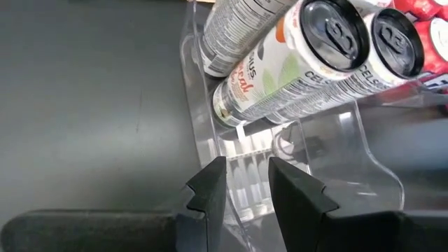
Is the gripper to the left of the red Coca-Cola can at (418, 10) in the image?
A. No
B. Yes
B. Yes
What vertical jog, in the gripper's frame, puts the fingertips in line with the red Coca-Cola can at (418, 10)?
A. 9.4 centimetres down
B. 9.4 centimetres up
B. 9.4 centimetres up
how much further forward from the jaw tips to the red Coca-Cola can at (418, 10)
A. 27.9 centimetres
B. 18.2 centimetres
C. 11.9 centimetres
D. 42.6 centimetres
B. 18.2 centimetres
